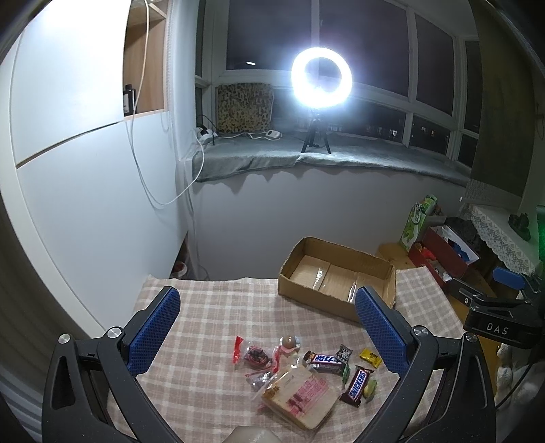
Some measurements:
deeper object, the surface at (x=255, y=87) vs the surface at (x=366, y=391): the surface at (x=255, y=87)
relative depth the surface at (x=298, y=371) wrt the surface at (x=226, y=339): -10cm
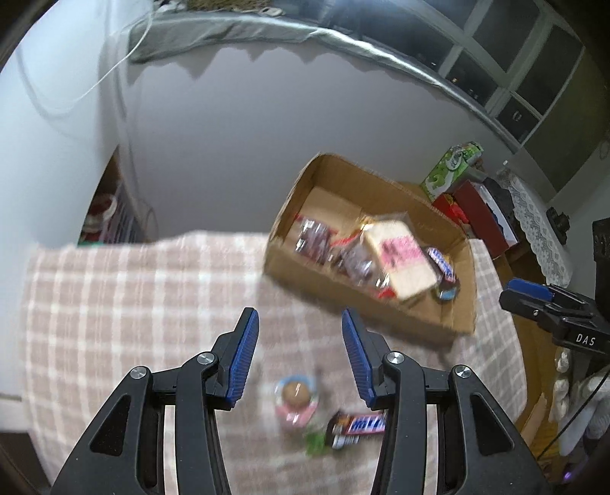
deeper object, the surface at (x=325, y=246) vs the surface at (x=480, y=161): the surface at (x=480, y=161)
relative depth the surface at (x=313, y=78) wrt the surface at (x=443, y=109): -10cm
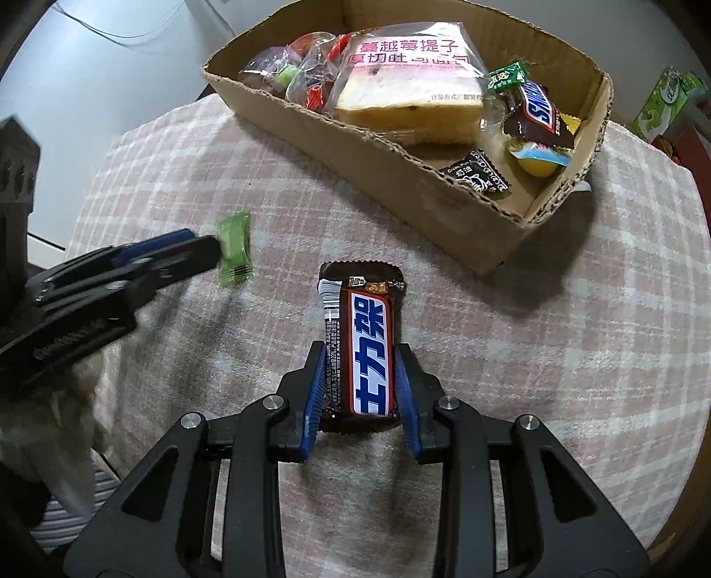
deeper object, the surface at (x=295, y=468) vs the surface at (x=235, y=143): the surface at (x=235, y=143)
